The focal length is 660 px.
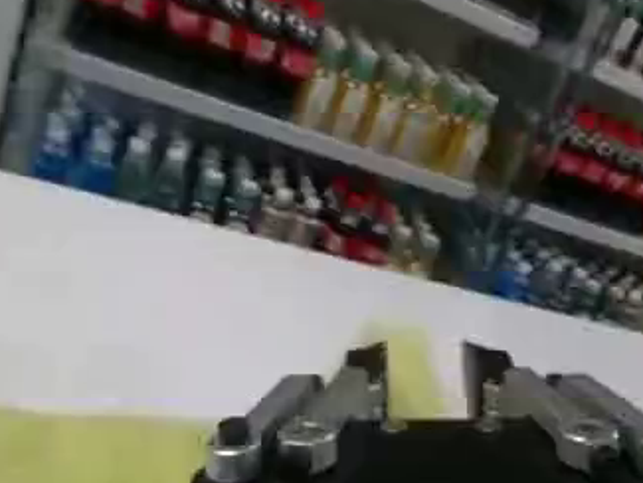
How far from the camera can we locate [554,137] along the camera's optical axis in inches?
51.43

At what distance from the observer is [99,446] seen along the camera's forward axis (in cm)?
32.3

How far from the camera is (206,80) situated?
1.26 m

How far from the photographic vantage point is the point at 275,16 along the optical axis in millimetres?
1227

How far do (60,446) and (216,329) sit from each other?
0.14m

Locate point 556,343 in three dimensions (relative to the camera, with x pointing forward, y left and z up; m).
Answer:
(0.631, -0.233, -0.100)

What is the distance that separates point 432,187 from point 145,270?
0.99 metres

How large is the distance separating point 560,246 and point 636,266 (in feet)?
0.94

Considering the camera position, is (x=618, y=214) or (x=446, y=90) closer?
(x=446, y=90)

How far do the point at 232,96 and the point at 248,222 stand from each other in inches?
10.70

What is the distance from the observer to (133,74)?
1.19 metres

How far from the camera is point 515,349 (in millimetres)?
582

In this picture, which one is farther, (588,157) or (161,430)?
(588,157)

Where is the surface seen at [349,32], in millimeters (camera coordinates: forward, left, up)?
(1384, -61, 450)

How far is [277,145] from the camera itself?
60.41 inches

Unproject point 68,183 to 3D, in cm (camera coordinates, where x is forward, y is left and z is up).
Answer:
(127.5, 47.1, 11.2)

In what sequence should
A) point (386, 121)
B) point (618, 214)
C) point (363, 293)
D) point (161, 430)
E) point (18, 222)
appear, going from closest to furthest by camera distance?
point (161, 430)
point (18, 222)
point (363, 293)
point (386, 121)
point (618, 214)

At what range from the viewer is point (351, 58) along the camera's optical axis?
4.243ft

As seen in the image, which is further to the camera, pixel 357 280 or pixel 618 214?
pixel 618 214

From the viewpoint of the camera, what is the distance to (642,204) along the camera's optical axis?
157.5 cm

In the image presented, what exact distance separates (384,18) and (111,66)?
705mm

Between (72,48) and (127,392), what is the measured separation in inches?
38.64

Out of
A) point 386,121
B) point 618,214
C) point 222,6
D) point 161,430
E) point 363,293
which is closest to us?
point 161,430
